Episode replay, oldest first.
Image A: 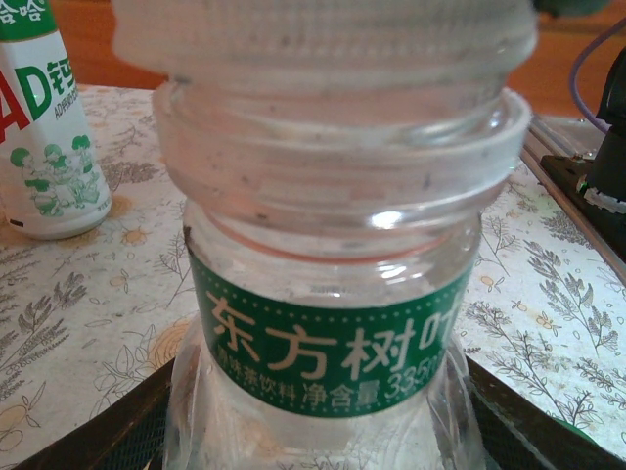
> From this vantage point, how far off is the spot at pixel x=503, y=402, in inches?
I'd estimate 2.6 in.
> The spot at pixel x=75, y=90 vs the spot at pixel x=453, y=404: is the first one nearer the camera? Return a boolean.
False
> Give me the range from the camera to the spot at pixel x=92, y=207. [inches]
The spot at pixel x=92, y=207 sits about 10.5 in away.
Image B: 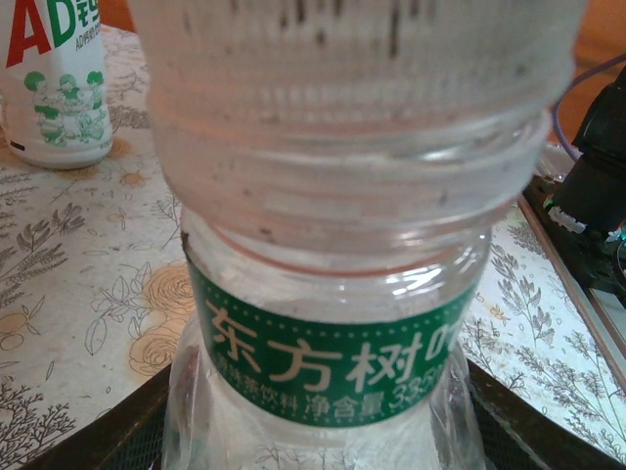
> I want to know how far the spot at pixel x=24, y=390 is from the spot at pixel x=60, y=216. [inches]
roughly 4.6 in
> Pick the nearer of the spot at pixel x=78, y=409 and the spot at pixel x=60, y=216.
The spot at pixel x=78, y=409 is the nearer one.
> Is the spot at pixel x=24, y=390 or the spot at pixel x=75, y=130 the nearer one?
The spot at pixel x=24, y=390, it seems.
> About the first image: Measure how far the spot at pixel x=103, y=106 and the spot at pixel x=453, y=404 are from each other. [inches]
Around 22.9 in, point to point.
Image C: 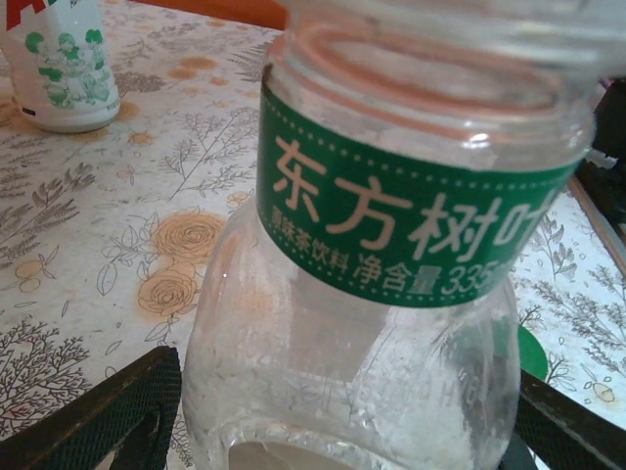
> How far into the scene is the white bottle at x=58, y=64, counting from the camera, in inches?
It's about 9.6 in away.
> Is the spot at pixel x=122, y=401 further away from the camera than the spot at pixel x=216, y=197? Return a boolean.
False
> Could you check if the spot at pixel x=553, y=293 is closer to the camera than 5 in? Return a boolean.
False
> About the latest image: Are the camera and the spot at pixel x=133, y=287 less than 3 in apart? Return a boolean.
False
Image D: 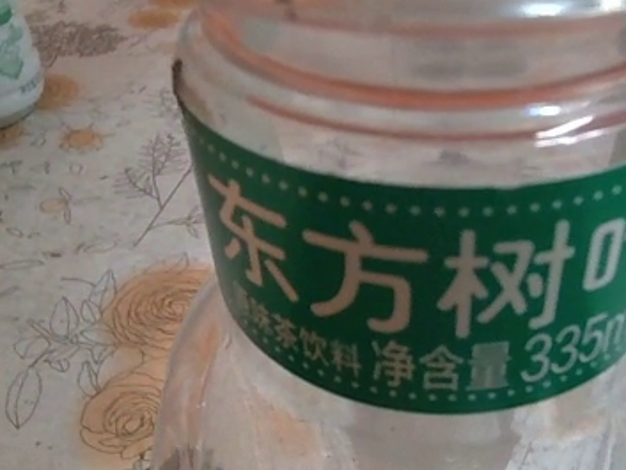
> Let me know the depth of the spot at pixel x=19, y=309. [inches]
Maybe 8.9 in.
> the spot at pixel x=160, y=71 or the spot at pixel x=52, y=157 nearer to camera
Should be the spot at pixel x=52, y=157.
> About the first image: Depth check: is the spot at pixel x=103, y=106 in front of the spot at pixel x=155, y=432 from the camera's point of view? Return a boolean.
False
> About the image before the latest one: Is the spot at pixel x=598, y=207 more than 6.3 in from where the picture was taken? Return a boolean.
True
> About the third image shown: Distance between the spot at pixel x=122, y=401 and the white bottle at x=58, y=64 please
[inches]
roughly 10.3 in
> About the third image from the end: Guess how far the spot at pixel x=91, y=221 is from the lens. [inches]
Maybe 9.2 in.
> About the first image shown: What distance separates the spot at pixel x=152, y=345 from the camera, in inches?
7.7 in from the camera.
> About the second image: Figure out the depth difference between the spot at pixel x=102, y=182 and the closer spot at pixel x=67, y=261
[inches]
That's about 2.5 in.
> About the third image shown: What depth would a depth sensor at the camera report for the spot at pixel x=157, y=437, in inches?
I'd say 3.2 in.
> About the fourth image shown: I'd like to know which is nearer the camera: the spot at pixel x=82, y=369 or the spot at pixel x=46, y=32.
the spot at pixel x=82, y=369
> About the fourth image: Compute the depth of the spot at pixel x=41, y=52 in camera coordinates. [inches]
Its depth is about 15.0 in.
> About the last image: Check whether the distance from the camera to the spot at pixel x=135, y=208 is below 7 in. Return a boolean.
False
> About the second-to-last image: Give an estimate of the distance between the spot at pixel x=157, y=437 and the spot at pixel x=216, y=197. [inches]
That's roughly 7.0 in.
